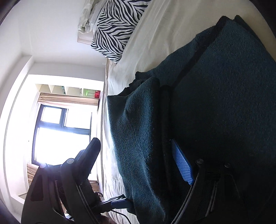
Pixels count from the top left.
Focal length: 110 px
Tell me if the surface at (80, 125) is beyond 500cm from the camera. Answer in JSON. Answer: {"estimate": false}
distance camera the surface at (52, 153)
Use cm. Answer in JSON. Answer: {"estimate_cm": 205.5}
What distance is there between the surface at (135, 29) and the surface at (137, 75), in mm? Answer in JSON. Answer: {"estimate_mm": 339}
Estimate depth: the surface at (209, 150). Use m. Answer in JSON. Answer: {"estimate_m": 0.078}
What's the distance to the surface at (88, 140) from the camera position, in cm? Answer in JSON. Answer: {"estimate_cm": 265.4}
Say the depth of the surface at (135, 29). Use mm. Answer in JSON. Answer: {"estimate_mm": 396}
